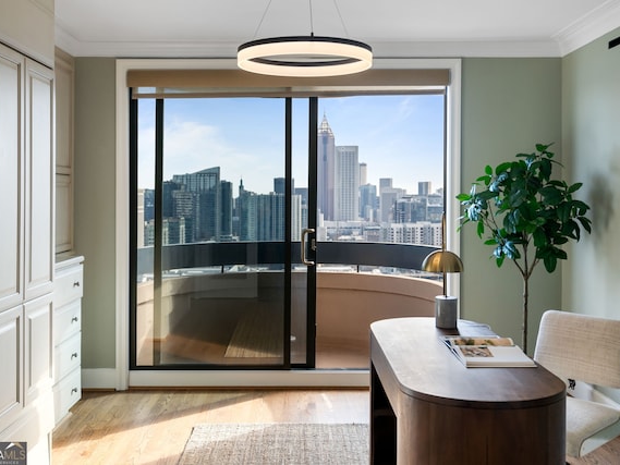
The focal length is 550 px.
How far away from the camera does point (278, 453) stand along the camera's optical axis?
3.00m

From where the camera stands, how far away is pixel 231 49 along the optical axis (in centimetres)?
397

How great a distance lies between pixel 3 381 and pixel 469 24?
3.31m

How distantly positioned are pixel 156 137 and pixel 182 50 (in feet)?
2.17

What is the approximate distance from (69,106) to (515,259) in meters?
3.25

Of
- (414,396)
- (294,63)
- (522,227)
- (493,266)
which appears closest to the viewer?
(414,396)

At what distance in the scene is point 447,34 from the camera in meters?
3.78

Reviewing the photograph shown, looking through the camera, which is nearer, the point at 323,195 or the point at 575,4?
the point at 575,4

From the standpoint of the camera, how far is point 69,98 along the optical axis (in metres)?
3.88

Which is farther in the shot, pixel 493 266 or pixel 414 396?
pixel 493 266

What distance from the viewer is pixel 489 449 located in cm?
172

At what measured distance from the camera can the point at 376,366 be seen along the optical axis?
2.52m

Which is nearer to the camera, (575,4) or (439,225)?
(575,4)

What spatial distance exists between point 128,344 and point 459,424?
2.99 m

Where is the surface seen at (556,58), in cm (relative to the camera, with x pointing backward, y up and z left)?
(-398, 125, -177)

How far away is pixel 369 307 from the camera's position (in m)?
5.18

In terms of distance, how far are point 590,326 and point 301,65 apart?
189 cm

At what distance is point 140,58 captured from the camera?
13.1ft

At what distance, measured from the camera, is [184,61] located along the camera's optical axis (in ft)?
13.1

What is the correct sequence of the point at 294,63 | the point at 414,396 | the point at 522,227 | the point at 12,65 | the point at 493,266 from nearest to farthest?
the point at 414,396, the point at 12,65, the point at 294,63, the point at 522,227, the point at 493,266

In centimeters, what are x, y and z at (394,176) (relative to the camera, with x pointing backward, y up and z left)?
(-473, 48, -73)

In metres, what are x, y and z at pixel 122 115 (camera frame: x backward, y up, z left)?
(-3.99, 0.84, 1.36)

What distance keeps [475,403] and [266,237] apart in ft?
8.69
